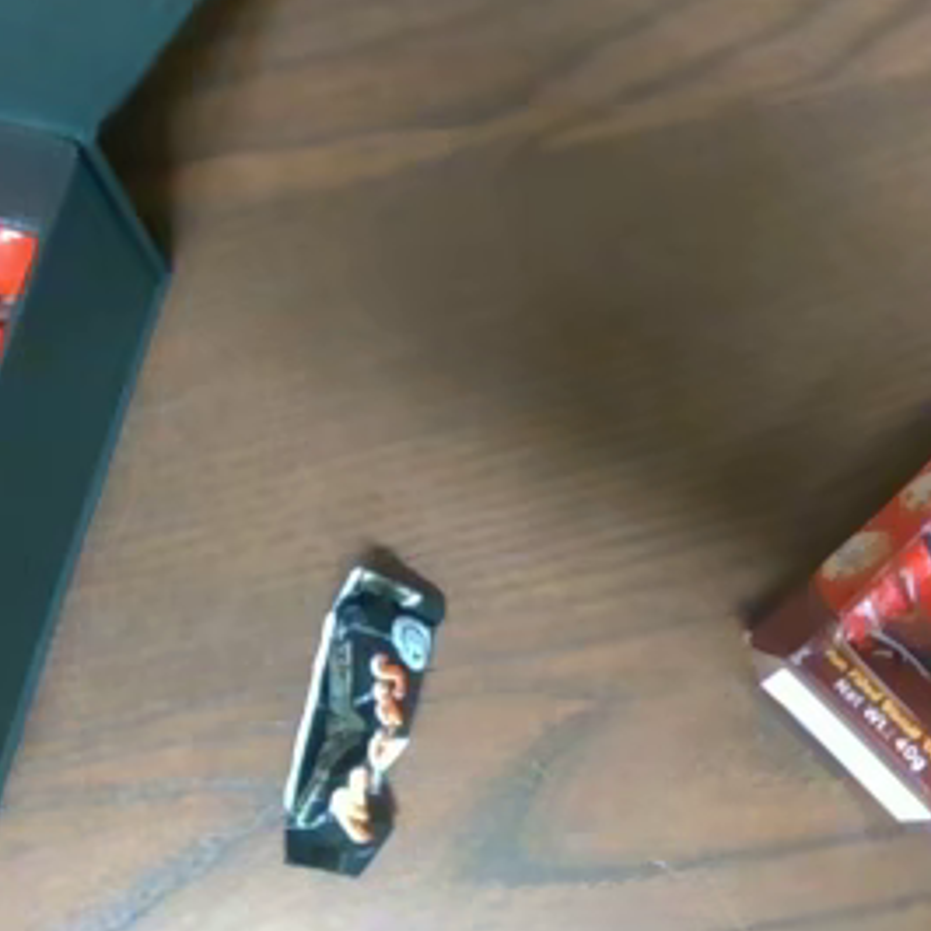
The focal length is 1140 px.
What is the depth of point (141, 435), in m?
0.346
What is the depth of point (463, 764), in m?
0.330
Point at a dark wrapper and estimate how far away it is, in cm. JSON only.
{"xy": [376, 645], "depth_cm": 31.6}
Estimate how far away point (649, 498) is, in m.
0.350
